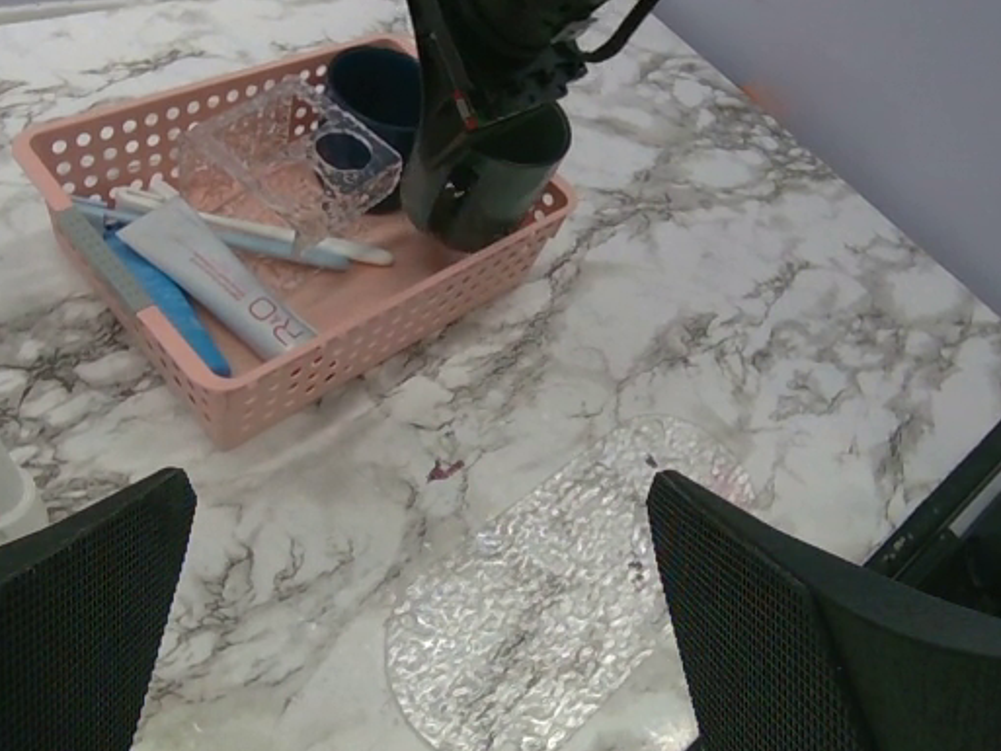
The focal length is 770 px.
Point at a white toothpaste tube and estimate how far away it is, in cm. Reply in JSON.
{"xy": [170, 237], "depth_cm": 48.0}
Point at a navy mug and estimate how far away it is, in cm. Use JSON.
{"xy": [371, 80], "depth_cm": 56.0}
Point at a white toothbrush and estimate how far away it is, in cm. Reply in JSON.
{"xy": [127, 197], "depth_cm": 48.8}
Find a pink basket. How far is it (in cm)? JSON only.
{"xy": [371, 313], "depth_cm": 43.8}
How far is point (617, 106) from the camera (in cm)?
75.7
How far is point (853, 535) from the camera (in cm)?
53.6
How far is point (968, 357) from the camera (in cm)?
68.4
